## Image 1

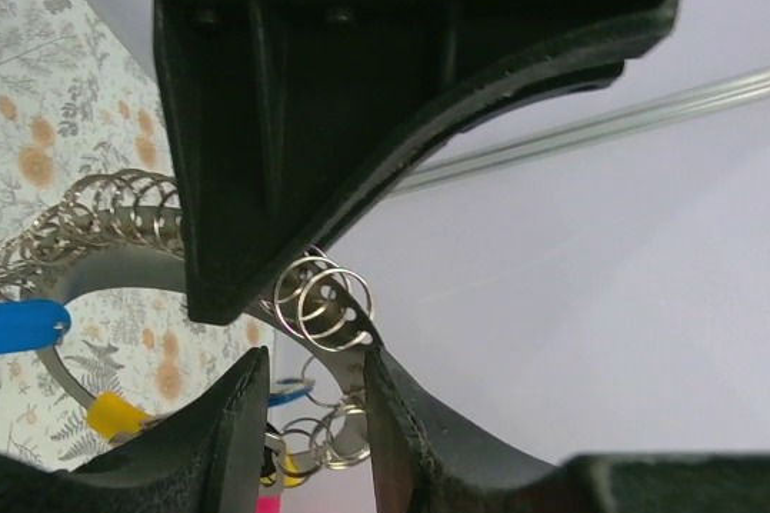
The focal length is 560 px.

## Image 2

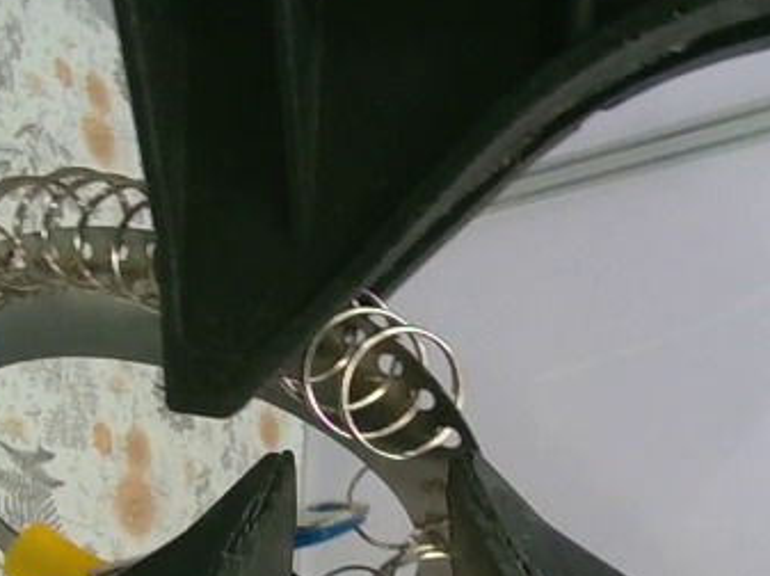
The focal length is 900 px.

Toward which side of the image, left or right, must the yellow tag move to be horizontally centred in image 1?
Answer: right
